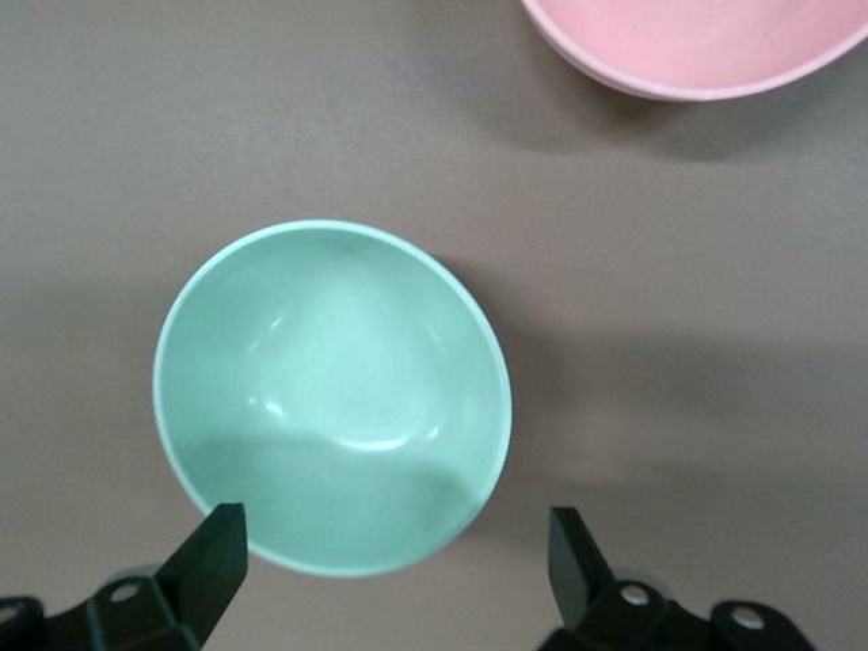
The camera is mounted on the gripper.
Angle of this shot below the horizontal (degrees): 79
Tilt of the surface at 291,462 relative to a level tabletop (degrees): 52
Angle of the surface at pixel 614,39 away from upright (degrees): 65
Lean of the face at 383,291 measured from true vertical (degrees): 58
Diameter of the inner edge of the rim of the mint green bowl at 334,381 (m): 0.128
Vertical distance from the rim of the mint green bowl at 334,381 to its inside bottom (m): 0.048
